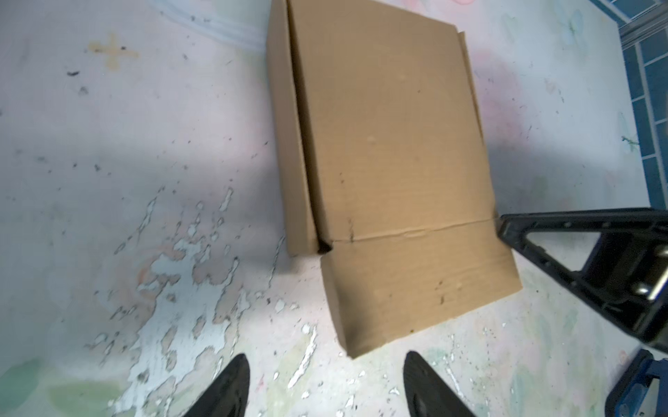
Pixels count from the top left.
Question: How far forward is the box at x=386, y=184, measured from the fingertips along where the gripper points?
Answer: 74 mm

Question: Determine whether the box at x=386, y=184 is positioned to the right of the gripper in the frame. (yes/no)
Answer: yes

